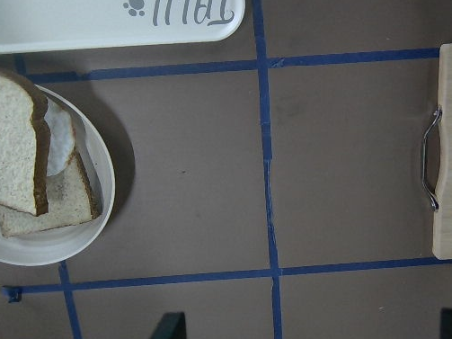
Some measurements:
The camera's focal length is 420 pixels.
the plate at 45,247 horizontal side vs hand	left
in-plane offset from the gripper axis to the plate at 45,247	27 cm to the left, 6 cm down
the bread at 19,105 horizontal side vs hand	left
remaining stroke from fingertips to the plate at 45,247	29 cm
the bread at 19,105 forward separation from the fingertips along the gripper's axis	23 cm
